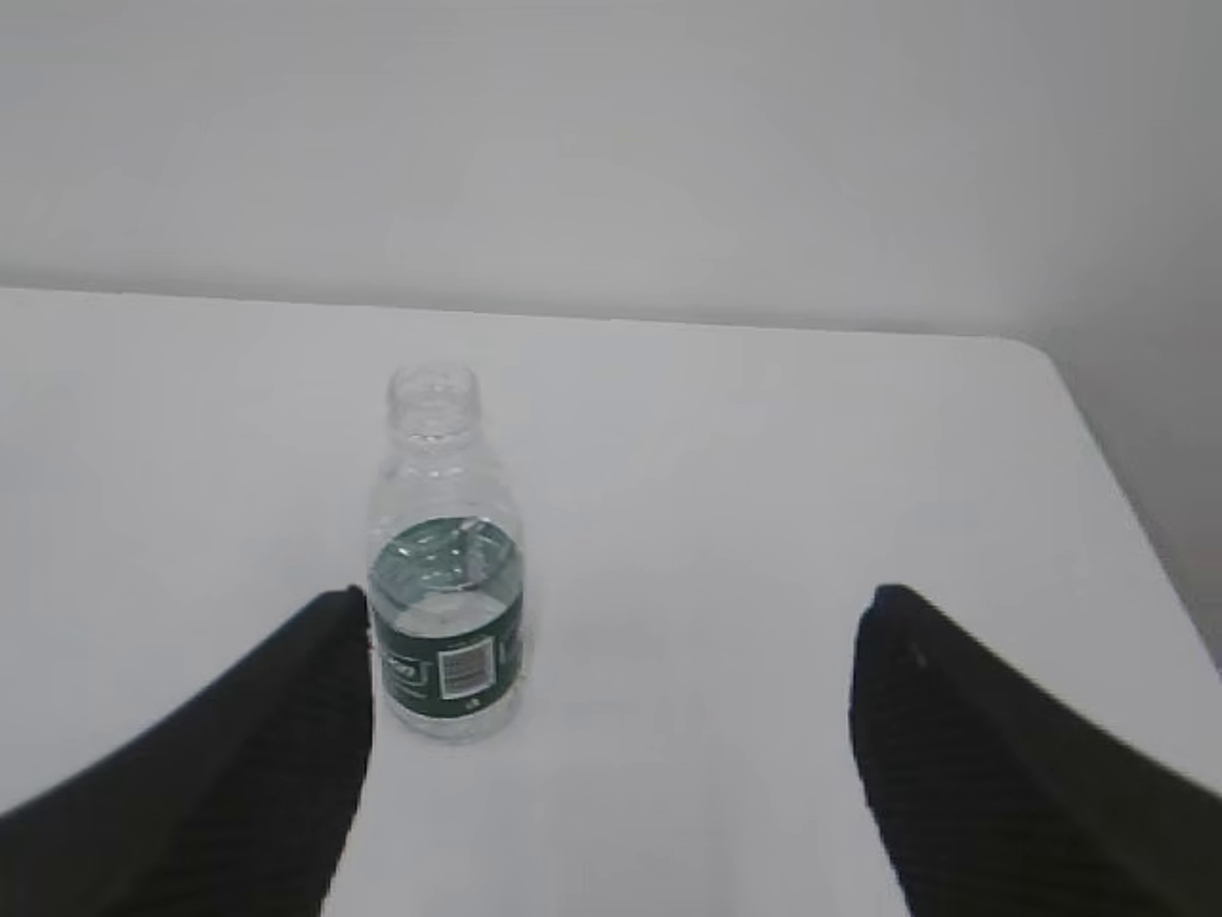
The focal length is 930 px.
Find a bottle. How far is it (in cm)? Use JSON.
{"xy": [443, 514], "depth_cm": 31.9}
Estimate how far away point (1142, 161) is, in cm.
59.5
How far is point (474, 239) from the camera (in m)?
0.642
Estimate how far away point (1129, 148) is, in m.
0.589
